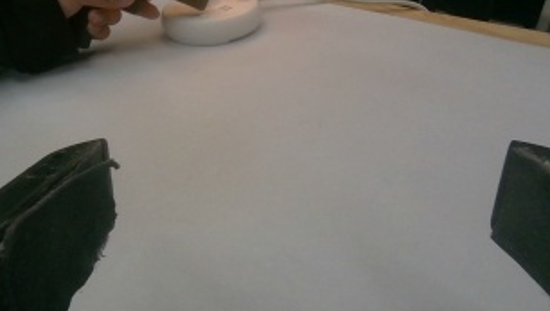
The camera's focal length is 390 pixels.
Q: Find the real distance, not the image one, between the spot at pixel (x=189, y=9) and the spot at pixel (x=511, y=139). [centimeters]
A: 33.6
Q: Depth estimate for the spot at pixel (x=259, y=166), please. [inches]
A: 10.2
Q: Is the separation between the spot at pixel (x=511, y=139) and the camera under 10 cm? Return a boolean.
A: False
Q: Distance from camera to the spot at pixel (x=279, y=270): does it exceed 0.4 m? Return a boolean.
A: False
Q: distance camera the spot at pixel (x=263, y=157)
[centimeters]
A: 26.7
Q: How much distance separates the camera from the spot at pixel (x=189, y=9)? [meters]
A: 0.425
